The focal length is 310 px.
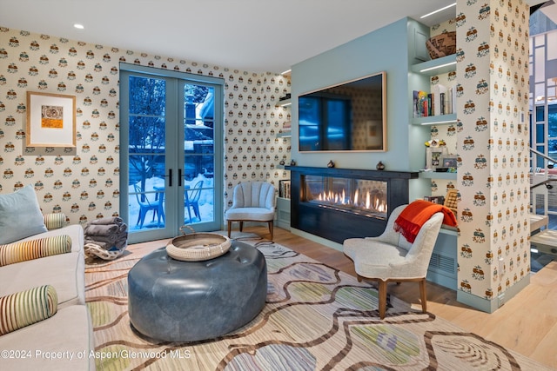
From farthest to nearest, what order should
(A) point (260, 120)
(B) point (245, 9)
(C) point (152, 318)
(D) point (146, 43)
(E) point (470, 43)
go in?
(A) point (260, 120), (D) point (146, 43), (B) point (245, 9), (E) point (470, 43), (C) point (152, 318)

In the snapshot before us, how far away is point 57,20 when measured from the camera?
3.29 metres

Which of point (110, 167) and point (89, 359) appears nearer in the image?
point (89, 359)

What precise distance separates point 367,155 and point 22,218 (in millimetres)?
3585

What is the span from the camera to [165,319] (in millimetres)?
1942

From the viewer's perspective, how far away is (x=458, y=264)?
2.66m

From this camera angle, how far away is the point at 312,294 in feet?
9.00

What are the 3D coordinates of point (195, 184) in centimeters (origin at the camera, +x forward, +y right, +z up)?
(495, -134, 1)

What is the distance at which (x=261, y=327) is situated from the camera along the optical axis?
2191mm

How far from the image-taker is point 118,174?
4.23 metres

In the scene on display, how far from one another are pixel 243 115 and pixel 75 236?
3.20m

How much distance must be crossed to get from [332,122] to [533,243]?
9.30ft

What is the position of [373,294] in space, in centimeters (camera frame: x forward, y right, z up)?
(274, 85, -97)

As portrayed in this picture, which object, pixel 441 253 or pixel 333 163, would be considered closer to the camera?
pixel 441 253

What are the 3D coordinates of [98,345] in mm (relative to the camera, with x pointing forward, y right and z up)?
(1996, -1170, -1042)

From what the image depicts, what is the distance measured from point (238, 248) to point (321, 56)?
10.2 ft

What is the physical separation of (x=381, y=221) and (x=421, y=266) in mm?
1114

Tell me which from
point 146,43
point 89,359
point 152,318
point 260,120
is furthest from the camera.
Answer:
point 260,120

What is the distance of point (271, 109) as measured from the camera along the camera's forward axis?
555 centimetres

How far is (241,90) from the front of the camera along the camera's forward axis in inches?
206

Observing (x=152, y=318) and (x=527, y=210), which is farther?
(x=527, y=210)

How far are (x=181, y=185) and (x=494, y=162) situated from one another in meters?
3.98

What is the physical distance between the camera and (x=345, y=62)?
3.99 meters
